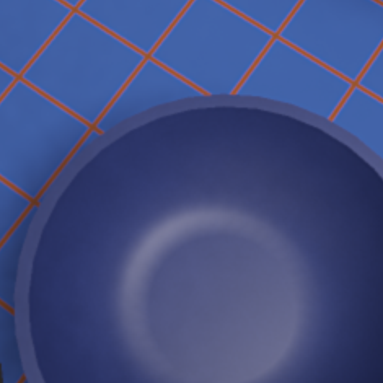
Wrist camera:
**How far away from the viewer does the bowl at (x=232, y=308) sit (mm)? Return JSON.**
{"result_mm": 167}

**What distance is pixel (x=175, y=119) from the camera at (mm)? Return JSON.**
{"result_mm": 157}

**Can you tell if pixel (x=362, y=97) is more than 430 millimeters away from the camera? Return JSON.**
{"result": false}

**What is the depth value of pixel (x=280, y=173) (mm)? Return JSON.**
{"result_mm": 168}

**Give me the depth of pixel (x=328, y=268). [mm] Return JSON.**
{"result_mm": 169}

